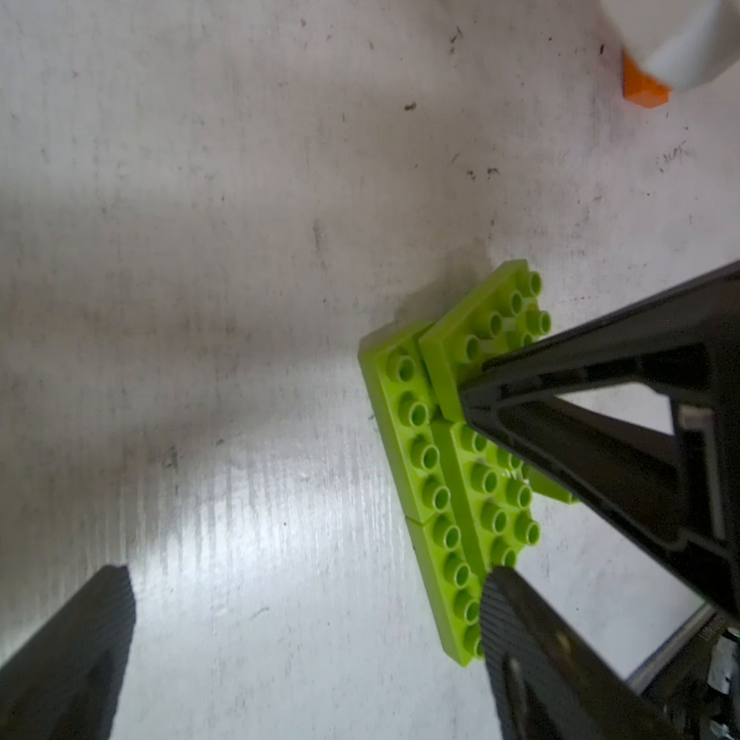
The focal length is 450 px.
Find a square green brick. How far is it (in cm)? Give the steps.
Position in the image: (452, 586)
Opposite edges: (433, 518), (474, 658)
Apparent size = sqrt((474 - 433)**2 + (658 - 518)**2) = 146 px
Real size ~ 5.8 cm
Distance from the camera = focal length * real size / apparent size = 450 * 5.8 / 146 = 17.9 cm
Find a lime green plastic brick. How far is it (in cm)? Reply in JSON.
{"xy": [483, 474], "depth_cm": 16.1}
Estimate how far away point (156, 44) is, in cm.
12.0
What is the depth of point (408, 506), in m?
0.17
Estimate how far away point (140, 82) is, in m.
0.12
